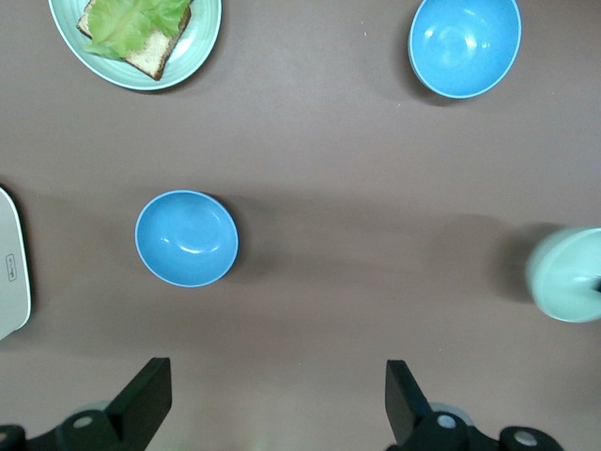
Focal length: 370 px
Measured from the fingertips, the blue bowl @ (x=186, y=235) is 0.397 meters away.
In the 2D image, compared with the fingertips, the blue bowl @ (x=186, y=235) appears higher.
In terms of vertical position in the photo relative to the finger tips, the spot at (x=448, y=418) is further down.
